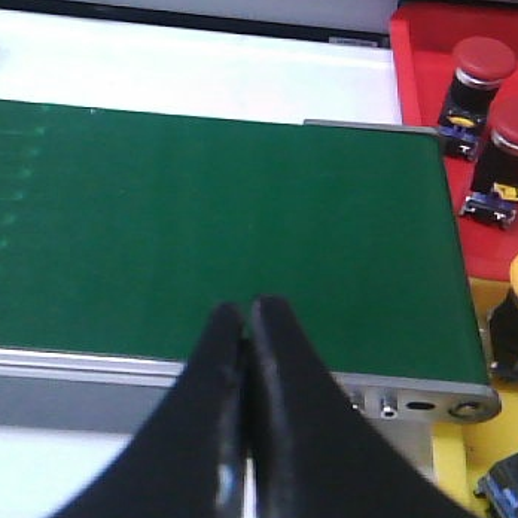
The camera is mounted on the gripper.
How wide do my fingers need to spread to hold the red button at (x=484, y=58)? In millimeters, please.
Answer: 35mm
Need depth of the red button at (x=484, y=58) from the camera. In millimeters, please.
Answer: 439mm
